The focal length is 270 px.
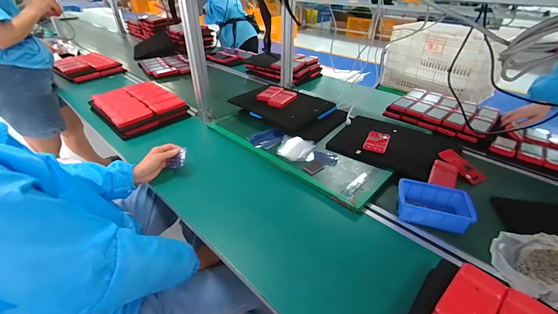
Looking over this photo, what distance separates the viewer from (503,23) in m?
0.429

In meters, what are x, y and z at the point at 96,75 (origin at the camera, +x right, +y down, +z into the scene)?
(-0.979, -0.436, 1.429)

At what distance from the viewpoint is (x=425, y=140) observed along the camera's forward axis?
85.0 cm

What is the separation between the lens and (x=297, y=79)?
54.45 inches

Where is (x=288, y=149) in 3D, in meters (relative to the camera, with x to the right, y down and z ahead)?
(0.029, -0.024, 0.803)

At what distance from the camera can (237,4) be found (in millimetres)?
2018

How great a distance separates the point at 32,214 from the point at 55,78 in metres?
1.405

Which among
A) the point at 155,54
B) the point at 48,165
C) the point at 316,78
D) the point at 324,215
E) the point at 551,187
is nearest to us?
the point at 48,165

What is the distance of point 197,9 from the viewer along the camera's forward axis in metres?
0.814

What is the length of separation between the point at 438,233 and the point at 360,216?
166mm

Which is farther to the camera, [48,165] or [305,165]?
[305,165]

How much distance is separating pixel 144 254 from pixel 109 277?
0.214 feet

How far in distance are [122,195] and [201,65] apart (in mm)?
484

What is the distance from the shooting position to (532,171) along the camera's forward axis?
77.6cm

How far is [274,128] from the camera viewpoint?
0.881m

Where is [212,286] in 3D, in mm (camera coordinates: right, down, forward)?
(-165, 321, 659)

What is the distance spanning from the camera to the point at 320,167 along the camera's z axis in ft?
2.454

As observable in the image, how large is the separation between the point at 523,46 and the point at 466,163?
40.7cm

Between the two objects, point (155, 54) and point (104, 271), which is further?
point (155, 54)

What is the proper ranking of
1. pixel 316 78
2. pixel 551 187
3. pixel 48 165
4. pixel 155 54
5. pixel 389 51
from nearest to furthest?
pixel 48 165 < pixel 551 187 < pixel 316 78 < pixel 155 54 < pixel 389 51

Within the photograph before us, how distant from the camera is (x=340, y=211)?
0.625 metres

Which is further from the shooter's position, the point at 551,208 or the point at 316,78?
the point at 316,78

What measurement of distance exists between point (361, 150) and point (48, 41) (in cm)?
195.9
